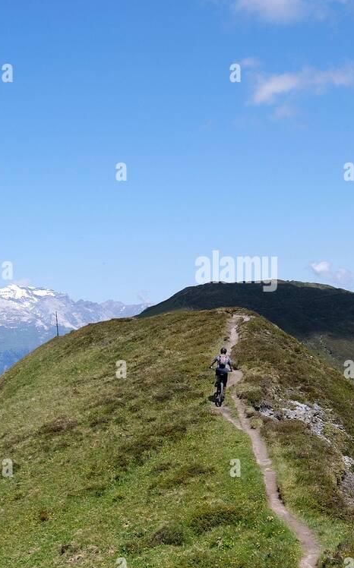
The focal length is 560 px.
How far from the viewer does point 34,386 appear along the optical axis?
66.9m

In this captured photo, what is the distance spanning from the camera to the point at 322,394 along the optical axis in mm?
44540

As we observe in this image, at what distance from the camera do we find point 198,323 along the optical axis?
65376 millimetres

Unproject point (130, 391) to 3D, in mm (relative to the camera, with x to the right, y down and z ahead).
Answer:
(-3726, 9029, 46113)

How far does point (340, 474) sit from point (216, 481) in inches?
276

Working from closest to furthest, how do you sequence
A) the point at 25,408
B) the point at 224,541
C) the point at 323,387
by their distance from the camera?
the point at 224,541 → the point at 323,387 → the point at 25,408

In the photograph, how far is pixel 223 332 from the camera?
192ft

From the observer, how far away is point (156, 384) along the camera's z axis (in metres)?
46.0

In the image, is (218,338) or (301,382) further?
(218,338)

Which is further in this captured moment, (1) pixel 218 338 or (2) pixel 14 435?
(1) pixel 218 338

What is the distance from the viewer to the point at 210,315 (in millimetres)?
67768

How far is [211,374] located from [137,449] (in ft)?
39.9

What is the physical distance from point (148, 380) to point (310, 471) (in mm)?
21508

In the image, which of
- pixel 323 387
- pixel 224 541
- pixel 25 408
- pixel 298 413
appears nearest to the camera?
pixel 224 541

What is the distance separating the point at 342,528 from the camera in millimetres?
23482

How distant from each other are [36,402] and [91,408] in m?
13.6

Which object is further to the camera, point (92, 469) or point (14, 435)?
point (14, 435)

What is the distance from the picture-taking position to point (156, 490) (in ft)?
96.6

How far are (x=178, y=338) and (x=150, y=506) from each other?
32.9 meters

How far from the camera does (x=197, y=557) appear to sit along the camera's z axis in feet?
71.8

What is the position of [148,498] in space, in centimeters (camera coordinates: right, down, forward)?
(-144, 1129, 2893)

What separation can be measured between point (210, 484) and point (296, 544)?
7.27 meters

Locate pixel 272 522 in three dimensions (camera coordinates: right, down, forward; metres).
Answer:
(4.12, 10.43, 23.46)
